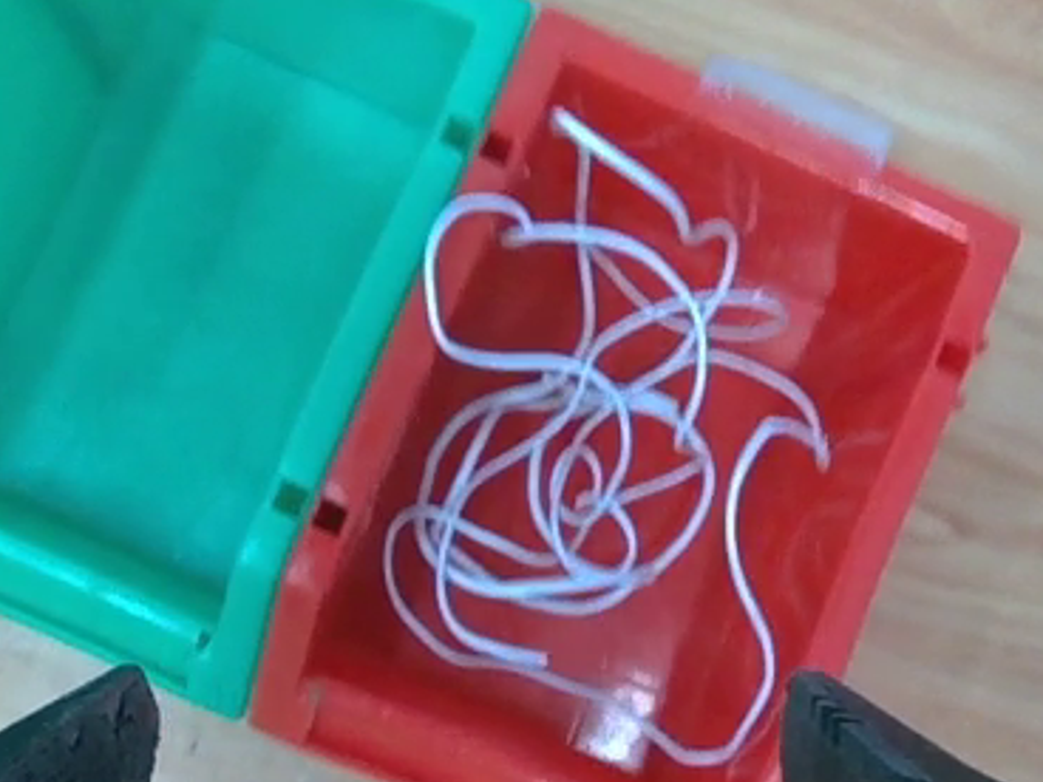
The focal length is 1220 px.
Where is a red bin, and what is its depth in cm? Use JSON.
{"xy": [463, 695], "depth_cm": 33.0}
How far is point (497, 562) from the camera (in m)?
0.34
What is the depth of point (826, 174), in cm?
27.0
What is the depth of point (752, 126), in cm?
26.9
